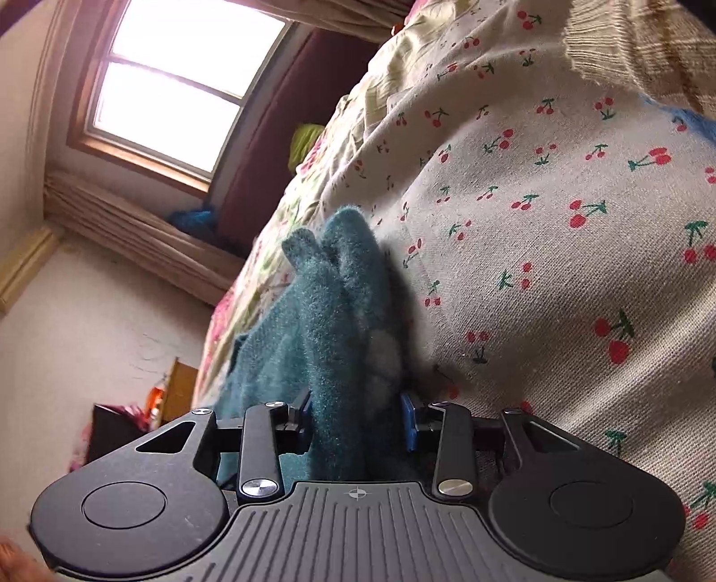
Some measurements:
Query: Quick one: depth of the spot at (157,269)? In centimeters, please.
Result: 221
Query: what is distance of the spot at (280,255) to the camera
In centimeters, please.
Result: 50
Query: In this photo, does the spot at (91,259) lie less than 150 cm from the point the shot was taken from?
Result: no
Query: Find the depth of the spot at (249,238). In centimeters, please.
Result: 219
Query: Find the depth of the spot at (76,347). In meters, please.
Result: 1.61
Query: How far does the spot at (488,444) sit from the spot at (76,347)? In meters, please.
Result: 2.46
